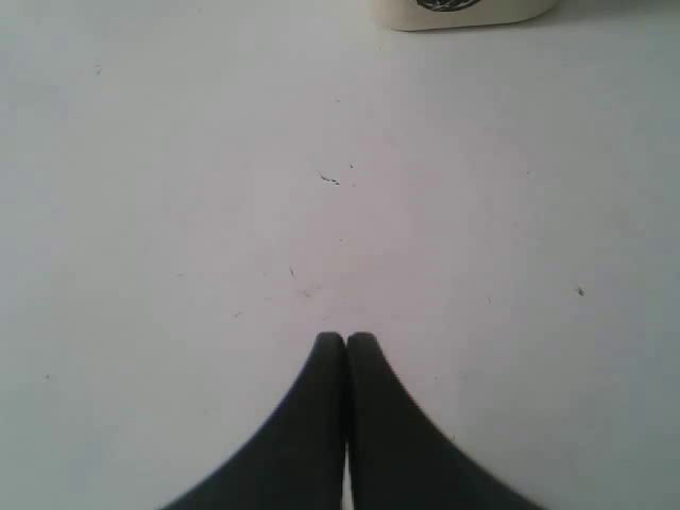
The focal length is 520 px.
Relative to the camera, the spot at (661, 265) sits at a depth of 243 mm.
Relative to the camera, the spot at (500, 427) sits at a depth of 204 mm.
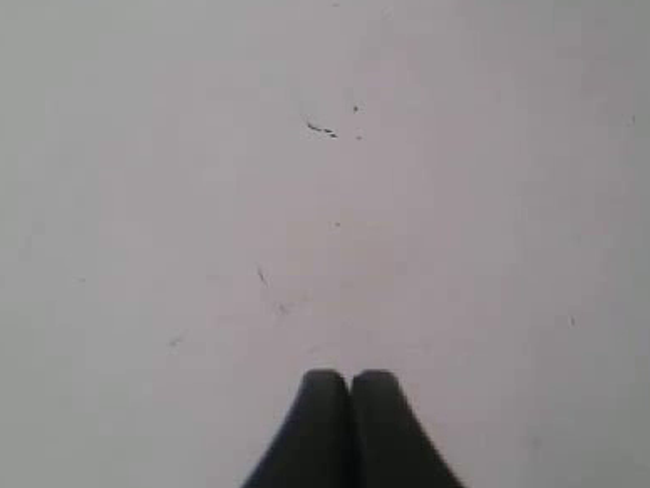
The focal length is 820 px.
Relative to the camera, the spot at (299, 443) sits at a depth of 95 mm.
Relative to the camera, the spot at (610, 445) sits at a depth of 217 mm.
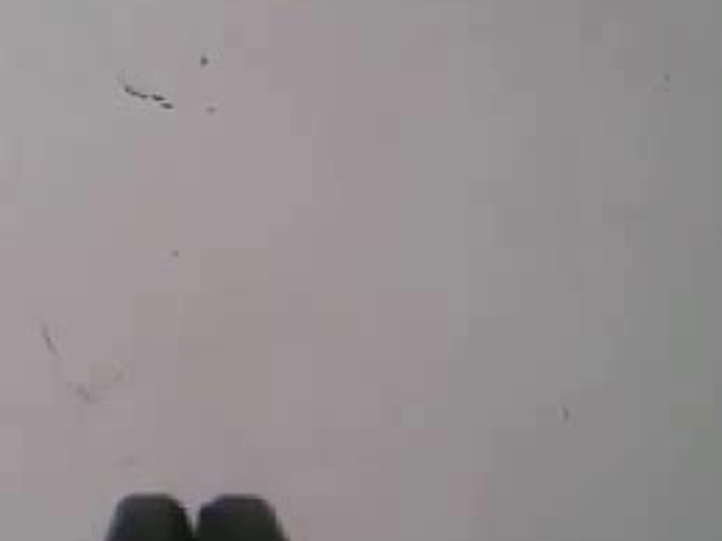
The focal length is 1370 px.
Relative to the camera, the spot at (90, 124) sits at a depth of 301 mm.
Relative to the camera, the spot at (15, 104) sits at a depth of 307 mm.
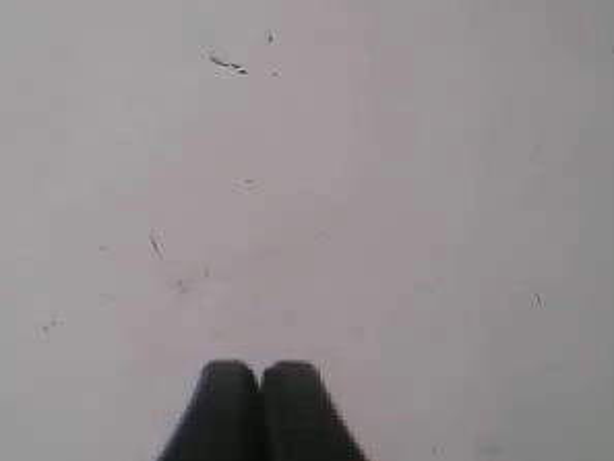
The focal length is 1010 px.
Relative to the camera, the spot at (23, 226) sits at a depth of 276 mm.
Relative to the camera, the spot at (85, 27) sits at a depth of 325 mm.
